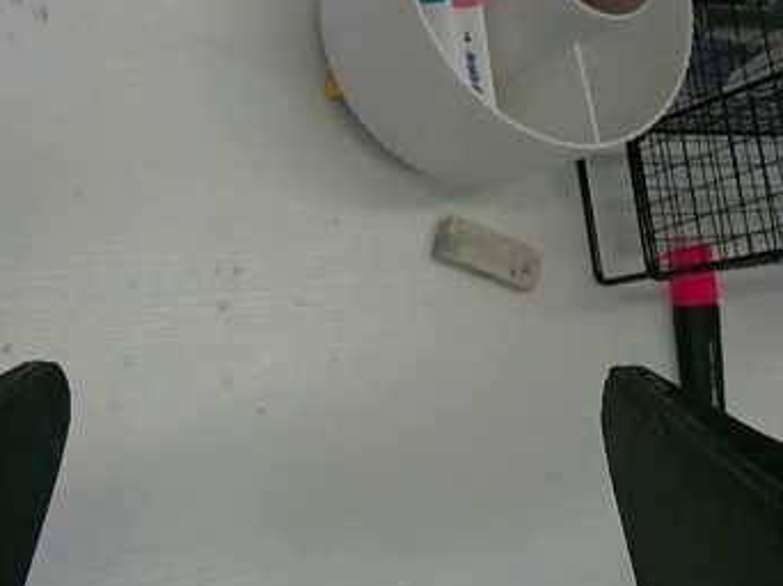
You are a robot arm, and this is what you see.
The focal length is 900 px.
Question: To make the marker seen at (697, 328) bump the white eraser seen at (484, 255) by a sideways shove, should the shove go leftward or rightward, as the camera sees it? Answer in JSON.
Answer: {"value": "leftward"}

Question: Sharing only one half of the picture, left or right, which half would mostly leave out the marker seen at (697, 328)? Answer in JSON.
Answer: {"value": "left"}

